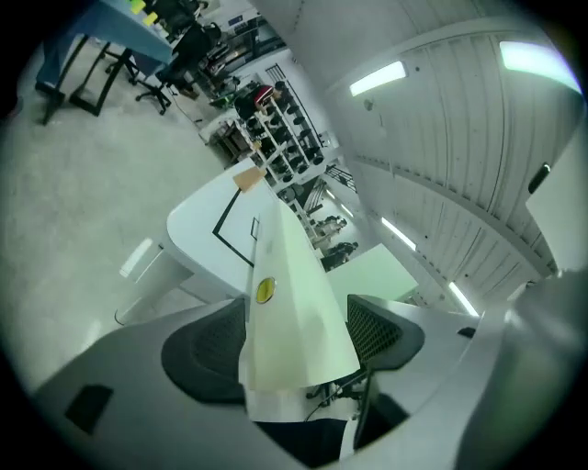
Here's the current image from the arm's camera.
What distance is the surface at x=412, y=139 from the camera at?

154.7 centimetres

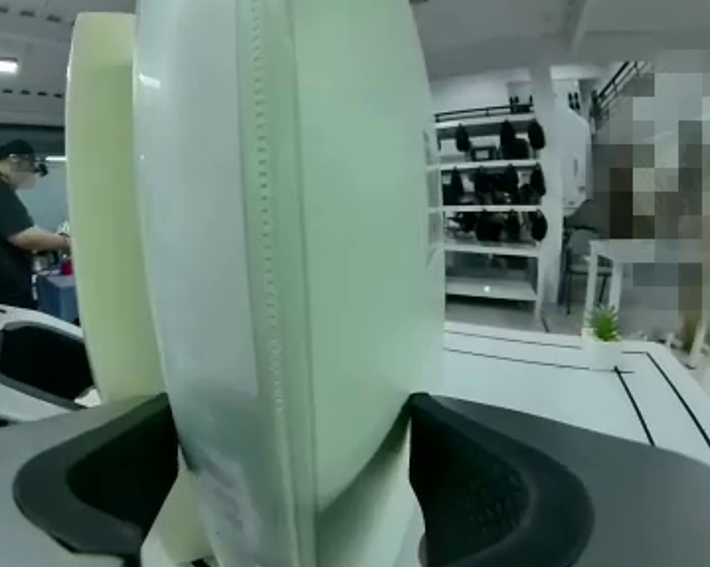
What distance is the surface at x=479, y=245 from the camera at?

302.1 centimetres

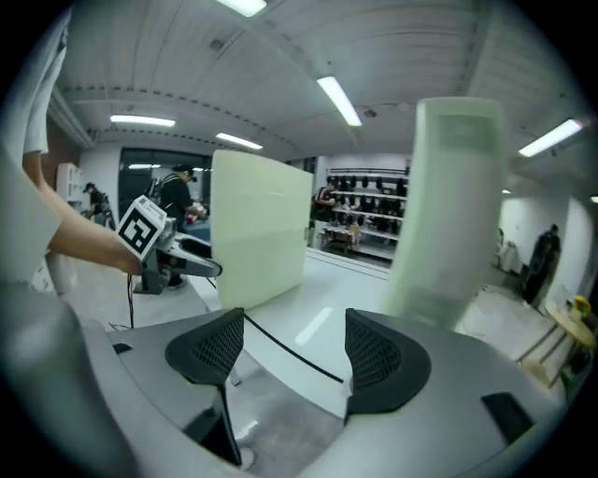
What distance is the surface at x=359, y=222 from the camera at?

298.9 centimetres

